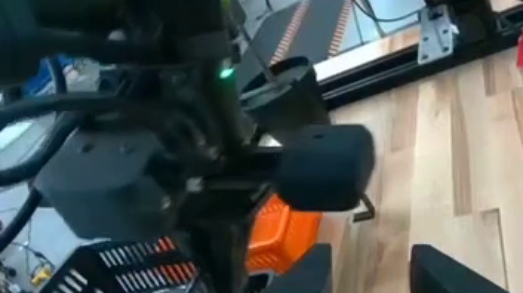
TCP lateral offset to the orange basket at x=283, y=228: Left by 5 cm.
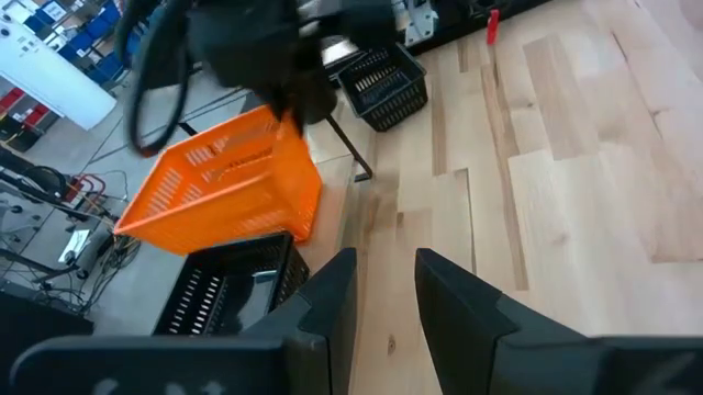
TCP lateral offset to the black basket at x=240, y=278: Left by 15 cm.
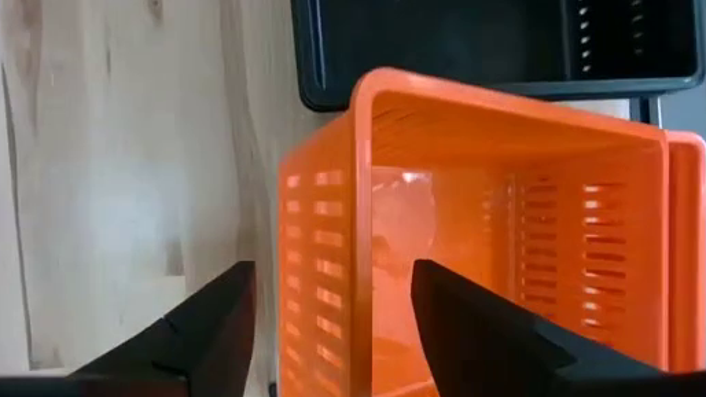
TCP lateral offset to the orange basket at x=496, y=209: Right by 8 cm.
